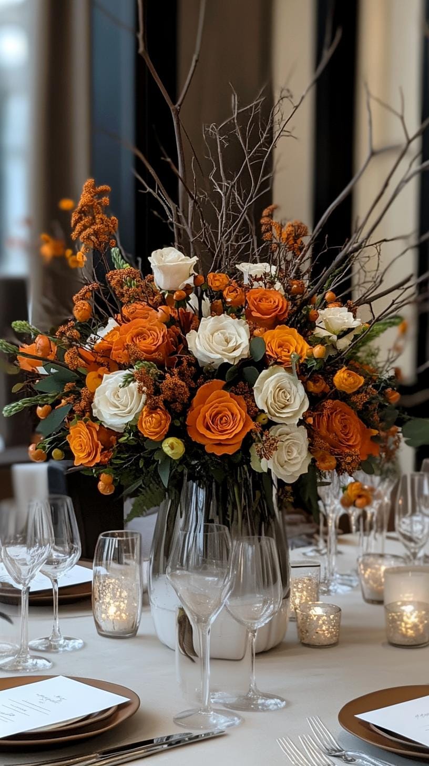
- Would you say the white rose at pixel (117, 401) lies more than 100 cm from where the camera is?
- Yes
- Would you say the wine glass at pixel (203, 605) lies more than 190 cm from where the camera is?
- No
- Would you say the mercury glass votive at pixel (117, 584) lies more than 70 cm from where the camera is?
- Yes
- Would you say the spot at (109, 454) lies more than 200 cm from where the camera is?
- No
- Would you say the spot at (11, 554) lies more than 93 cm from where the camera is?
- Yes
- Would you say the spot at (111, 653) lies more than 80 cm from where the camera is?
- Yes
